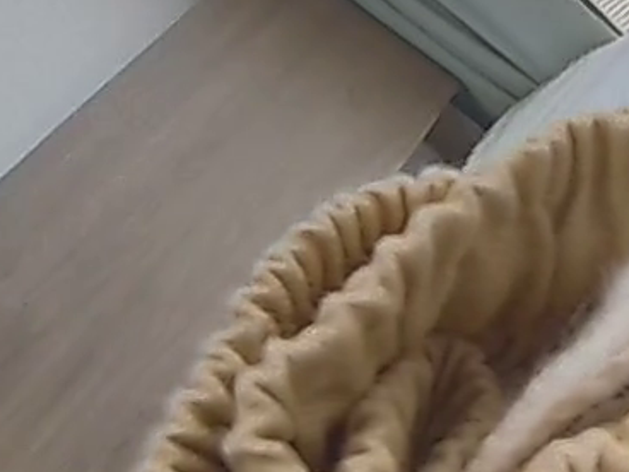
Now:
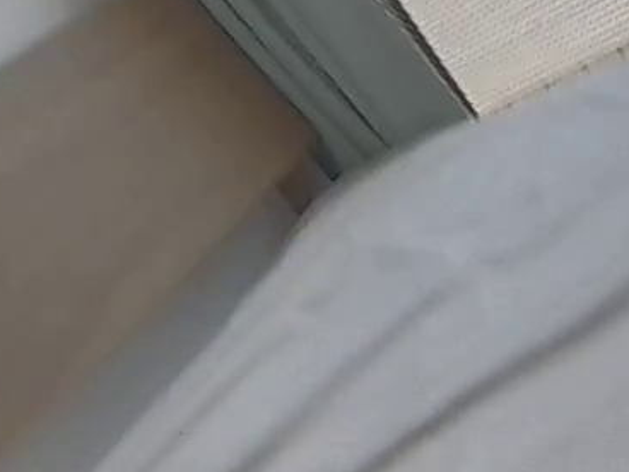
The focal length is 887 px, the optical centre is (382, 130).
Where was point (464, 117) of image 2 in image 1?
[608, 37]
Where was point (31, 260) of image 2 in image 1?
[186, 268]
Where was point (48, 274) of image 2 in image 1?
[205, 279]
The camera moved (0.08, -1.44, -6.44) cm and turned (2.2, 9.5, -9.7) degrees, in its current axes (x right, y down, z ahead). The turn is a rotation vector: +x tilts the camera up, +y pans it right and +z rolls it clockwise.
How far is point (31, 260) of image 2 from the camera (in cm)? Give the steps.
Same point in image 1: (186, 268)
Lens distortion: too large to triangulate
Depth ≈ 109.9 cm
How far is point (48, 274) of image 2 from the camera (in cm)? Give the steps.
Same point in image 1: (205, 279)
Lens distortion: too large to triangulate
Depth ≈ 110.8 cm
